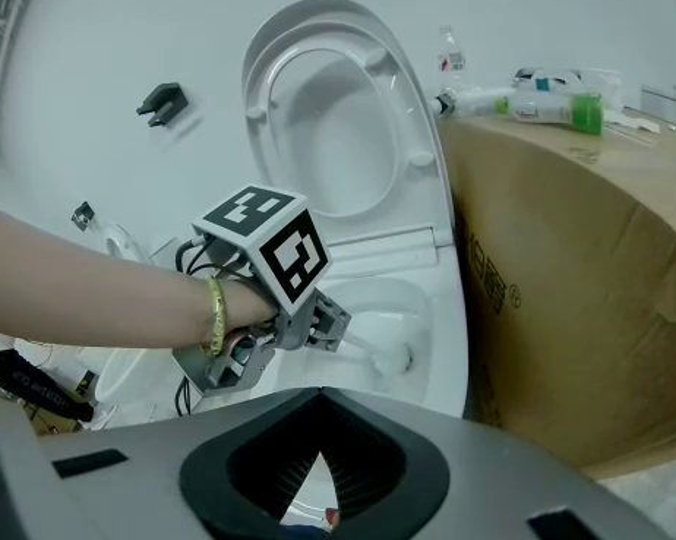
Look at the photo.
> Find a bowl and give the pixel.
[445, 332]
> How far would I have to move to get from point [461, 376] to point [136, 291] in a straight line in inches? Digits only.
13.7
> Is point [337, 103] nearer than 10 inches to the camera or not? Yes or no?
No.
